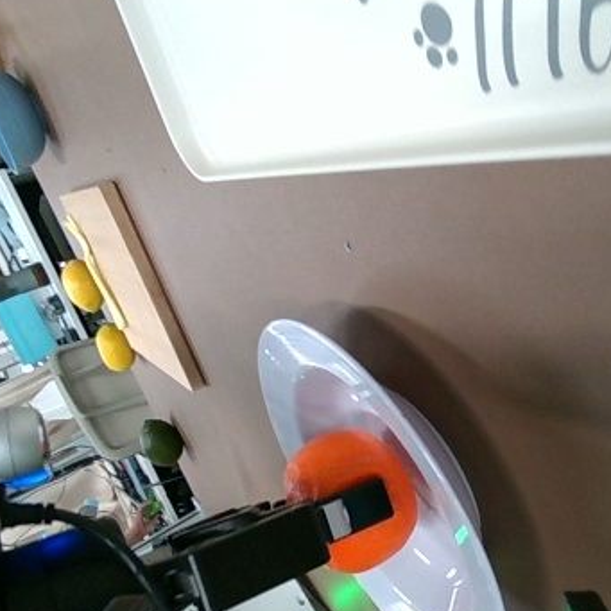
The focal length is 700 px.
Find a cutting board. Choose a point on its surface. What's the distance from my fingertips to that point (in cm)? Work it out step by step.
Where the fingertips would meet: at (360, 603), depth ≈ 16.4 cm
Cutting board: at (101, 212), depth ≈ 74.8 cm
Ahead = object depth - fingertip depth = 74.8 - 16.4 = 58.4 cm
Right of the fingertips ≈ -31.9 cm
Down from the fingertips ≈ -20.9 cm
Total distance = sqrt(ahead^2 + right^2 + down^2) = sqrt(58.4^2 + (-31.9)^2 + (-20.9)^2) = 69.7 cm
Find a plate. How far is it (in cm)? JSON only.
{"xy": [434, 590], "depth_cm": 39.2}
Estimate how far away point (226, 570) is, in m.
0.308
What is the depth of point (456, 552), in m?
0.363
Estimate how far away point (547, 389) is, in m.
0.256
